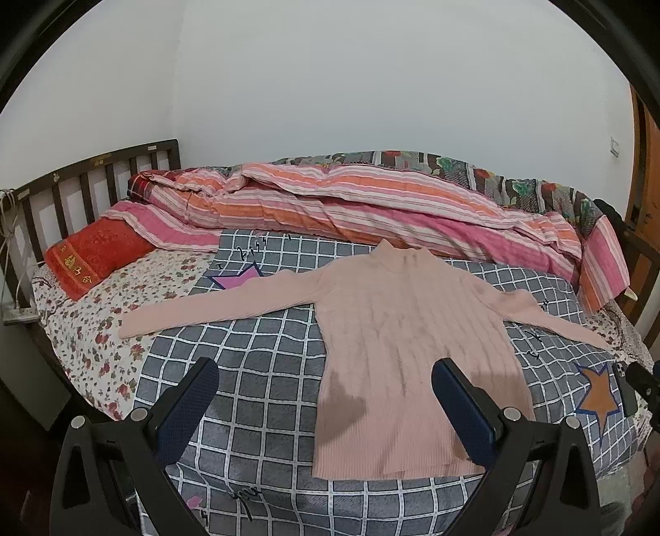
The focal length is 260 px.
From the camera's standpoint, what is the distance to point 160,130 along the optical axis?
0.892 metres

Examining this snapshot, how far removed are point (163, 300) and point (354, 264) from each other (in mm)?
423

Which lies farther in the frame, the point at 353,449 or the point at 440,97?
the point at 440,97

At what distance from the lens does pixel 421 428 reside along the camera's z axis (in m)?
0.251

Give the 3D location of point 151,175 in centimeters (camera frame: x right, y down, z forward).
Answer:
(-60.1, -32.8, 66.7)

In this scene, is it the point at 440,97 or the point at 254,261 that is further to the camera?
the point at 440,97

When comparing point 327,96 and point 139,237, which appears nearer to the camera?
point 139,237

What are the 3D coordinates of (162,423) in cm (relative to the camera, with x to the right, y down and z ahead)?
(-5.4, 4.8, 5.6)

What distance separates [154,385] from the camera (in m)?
0.280

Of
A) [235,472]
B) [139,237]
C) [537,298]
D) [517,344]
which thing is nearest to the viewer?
[235,472]

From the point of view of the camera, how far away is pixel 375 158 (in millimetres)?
713

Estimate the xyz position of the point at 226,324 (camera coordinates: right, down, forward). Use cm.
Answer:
(-17.4, 9.2, 39.4)

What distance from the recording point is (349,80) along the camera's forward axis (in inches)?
30.00

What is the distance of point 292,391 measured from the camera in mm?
296

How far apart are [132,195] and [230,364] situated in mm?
784

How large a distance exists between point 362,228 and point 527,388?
514mm

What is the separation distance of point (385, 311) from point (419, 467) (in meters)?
0.276

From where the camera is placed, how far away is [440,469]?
8.40 inches

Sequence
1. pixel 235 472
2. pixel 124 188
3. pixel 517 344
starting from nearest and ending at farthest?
pixel 235 472 → pixel 517 344 → pixel 124 188

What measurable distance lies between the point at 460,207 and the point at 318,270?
0.407 meters

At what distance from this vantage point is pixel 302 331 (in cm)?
39.6

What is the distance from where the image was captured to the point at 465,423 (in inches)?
2.79

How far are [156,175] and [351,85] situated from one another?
757 millimetres
